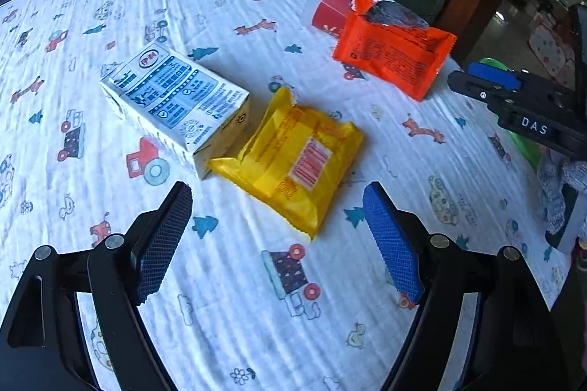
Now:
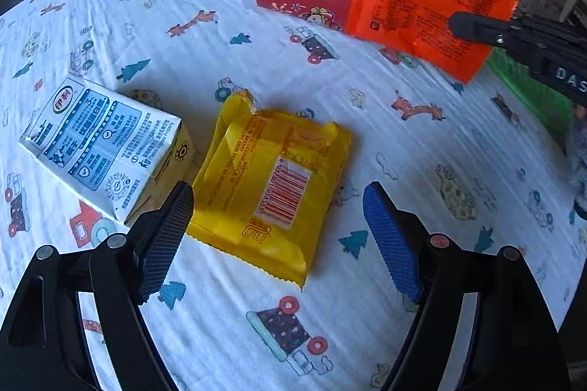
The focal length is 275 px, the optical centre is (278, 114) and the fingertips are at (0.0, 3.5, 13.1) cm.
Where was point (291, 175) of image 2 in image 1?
[317, 152]
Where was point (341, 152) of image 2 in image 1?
[353, 144]
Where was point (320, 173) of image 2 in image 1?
[337, 156]
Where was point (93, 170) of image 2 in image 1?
[172, 114]
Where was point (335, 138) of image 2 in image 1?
[350, 132]
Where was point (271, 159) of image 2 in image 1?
[305, 138]
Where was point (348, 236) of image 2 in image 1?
[351, 209]
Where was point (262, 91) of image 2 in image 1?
[304, 91]
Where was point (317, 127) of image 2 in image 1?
[339, 124]
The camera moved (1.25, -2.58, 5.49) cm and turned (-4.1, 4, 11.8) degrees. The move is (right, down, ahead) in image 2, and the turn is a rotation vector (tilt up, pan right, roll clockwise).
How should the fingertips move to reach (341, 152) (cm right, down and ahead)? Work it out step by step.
Match in image 1: (353, 144)
Lens distortion: small
Without the rotation = (353, 144) rotated by (4.1, -4, -11.8) degrees = (335, 110)
Shift in y = 110 - 152 = -42 px
Pixels from centre = 110 - 114 = -4 px
Depth = (focal length * move down - pixels from centre * move ahead) / shift = (275 * (-2.58) - (-4) * 5.49) / (-42) = (-709.5 - (-21.96)) / (-42) = -687.54 / (-42) = 16.4 cm
Right of the camera = (x - centre x) * depth / focal length = (341 - 278) * 16.4 / 275 = 3.8 cm
Down from the camera = (y - centre y) * depth / focal length = (152 - 114) * 16.4 / 275 = 2.3 cm
Offset = (right, down, depth) - fingertips = (3.8, 2.3, 16.4) - (0.0, 3.5, 13.1) = (3.8, -1.2, 3.3) cm
Between the fingers? no
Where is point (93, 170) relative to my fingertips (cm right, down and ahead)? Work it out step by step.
Match in image 1: (172, 114)
Lens distortion: too large to triangulate
Estimated depth: about 12.0 cm
Right of the camera: about -9.9 cm
Down from the camera: about 3.0 cm
Offset = (right, down, depth) - fingertips = (-9.9, 3.0, 12.0) - (0.0, 3.5, 13.1) = (-9.9, -0.5, -1.1) cm
Between the fingers? no
